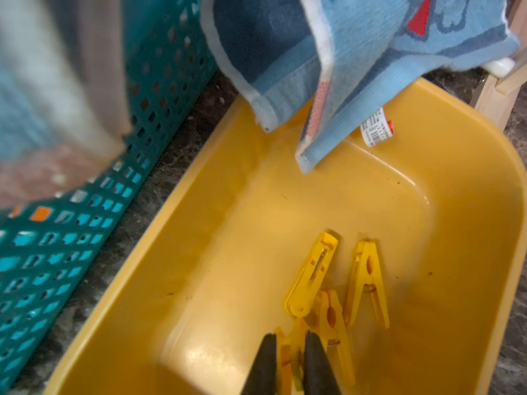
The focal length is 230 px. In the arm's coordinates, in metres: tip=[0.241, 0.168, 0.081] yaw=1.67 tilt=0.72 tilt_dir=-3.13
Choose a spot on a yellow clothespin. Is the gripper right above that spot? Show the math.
Yellow clothespin: at (301, 296)
Going straight down, the gripper lands at: (289, 344)
Gap right in the image ~ 0.012 m
Gap up in the image ~ 0.014 m
Image right, in the arm's axes = (cos(yaw), sin(yaw)) = (cos(1.67), sin(1.67)) = (-0.099, 0.995)
Image up, in the arm's axes = (-sin(yaw), cos(yaw)) = (-0.995, -0.099)
Move = gap right * image right + gap up * image up = 0.012 * (-0.099, 0.995) + 0.014 * (-0.995, -0.099) = (-0.015, 0.011) m
Target = tip + move = (0.241, 0.168) + (-0.015, 0.011) = (0.226, 0.179) m
Length of the move = sqrt((-0.015)**2 + 0.011**2) = 0.019 m
Lined up (within 0.02 m)? 0.019 < 0.02, so yes
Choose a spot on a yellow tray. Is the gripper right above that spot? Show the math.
Yellow tray: at (432, 193)
Going straight down, the gripper lands at: (289, 344)
Gap right in the image ~ 0.112 m
Gap up in the image ~ 0.082 m
Image right, in the arm's axes = (cos(yaw), sin(yaw)) = (cos(1.67), sin(1.67)) = (-0.099, 0.995)
Image up, in the arm's axes = (-sin(yaw), cos(yaw)) = (-0.995, -0.099)
Move = gap right * image right + gap up * image up = 0.112 * (-0.099, 0.995) + 0.082 * (-0.995, -0.099) = (-0.093, 0.103) m
Target = tip + move = (0.241, 0.168) + (-0.093, 0.103) = (0.148, 0.271) m
Length of the move = sqrt((-0.093)**2 + 0.103**2) = 0.139 m
Lined up (within 0.02 m)? 0.139 >= 0.02, so no
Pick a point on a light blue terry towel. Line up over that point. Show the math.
Light blue terry towel: at (345, 52)
Going straight down, the gripper lands at: (289, 344)
Gap right in the image ~ 0.018 m
Gap up in the image ~ 0.100 m
Image right, in the arm's axes = (cos(yaw), sin(yaw)) = (cos(1.67), sin(1.67)) = (-0.099, 0.995)
Image up, in the arm's axes = (-sin(yaw), cos(yaw)) = (-0.995, -0.099)
Move = gap right * image right + gap up * image up = 0.018 * (-0.099, 0.995) + 0.100 * (-0.995, -0.099) = (-0.101, 0.008) m
Target = tip + move = (0.241, 0.168) + (-0.101, 0.008) = (0.140, 0.176) m
Length of the move = sqrt((-0.101)**2 + 0.008**2) = 0.101 m
Lined up before the move (within 0.02 m)? 0.101 >= 0.02, so no
